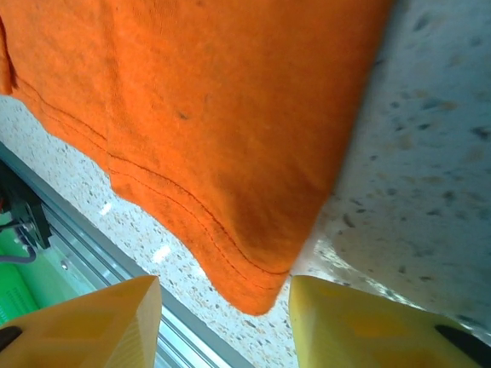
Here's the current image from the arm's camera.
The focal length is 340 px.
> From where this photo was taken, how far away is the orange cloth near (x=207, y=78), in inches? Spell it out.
four inches
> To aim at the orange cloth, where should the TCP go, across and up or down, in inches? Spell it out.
zero inches to the left, two inches up
